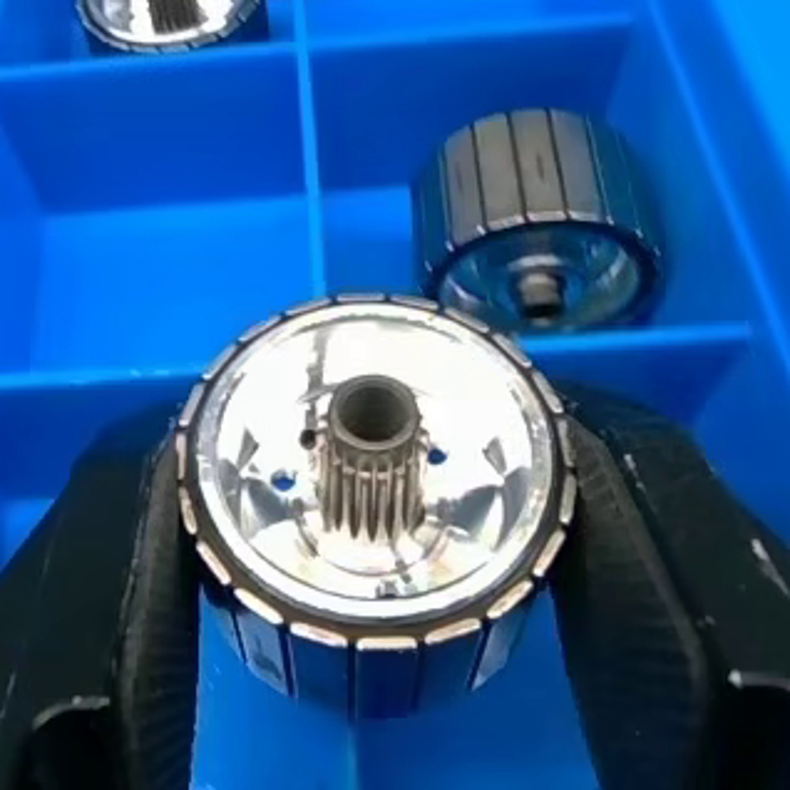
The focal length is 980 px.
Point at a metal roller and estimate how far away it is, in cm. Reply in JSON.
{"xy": [376, 453], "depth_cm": 8.2}
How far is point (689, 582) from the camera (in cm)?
6.7
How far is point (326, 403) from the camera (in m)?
0.091
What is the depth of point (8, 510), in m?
0.138
